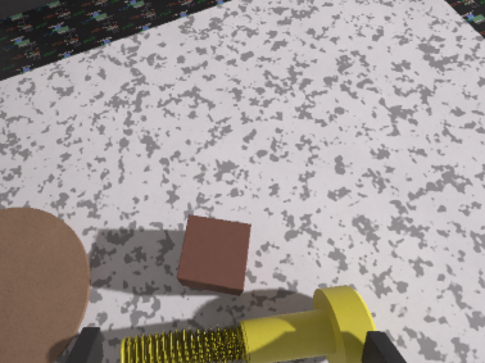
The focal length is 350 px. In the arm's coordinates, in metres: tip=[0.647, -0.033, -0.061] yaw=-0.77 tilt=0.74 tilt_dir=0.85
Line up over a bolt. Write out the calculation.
Bolt: at (259, 340)
Going straight down, the gripper lands at: (230, 342)
Gap right in the image ≈ 0.013 m
Gap up in the image ≈ 0.001 m
Image right, in the arm's axes = (cos(yaw), sin(yaw)) = (cos(-0.77), sin(-0.77)) = (0.718, -0.696)
Image up, in the arm's axes = (-sin(yaw), cos(yaw)) = (0.696, 0.718)
Move = gap right × image right + gap up × image up = 0.013 × (0.718, -0.696) + 0.001 × (0.696, 0.718) = (0.010, -0.008) m
Target = tip + move = (0.647, -0.033) + (0.010, -0.008) = (0.657, -0.041) m
Length of the move = √(0.010² + (-0.008)²) = 0.013 m
Lined up before the move (within 0.02 m)? 0.013 < 0.02, so yes
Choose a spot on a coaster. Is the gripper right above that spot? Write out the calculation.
Coaster: at (0, 300)
Going straight down, the gripper lands at: (230, 342)
Gap right in the image ≈ -0.125 m
Gap up in the image ≈ 0.018 m
Image right, in the arm's axes = (cos(yaw), sin(yaw)) = (cos(-0.77), sin(-0.77)) = (0.718, -0.696)
Image up, in the arm's axes = (-sin(yaw), cos(yaw)) = (0.696, 0.718)
Move = gap right × image right + gap up × image up = -0.125 × (0.718, -0.696) + 0.018 × (0.696, 0.718) = (-0.077, 0.100) m
Target = tip + move = (0.647, -0.033) + (-0.077, 0.100) = (0.570, 0.067) m
Length of the move = √((-0.077)² + 0.100²) = 0.126 m
Lined up (within 0.02 m)? 0.126 ≥ 0.02, so no
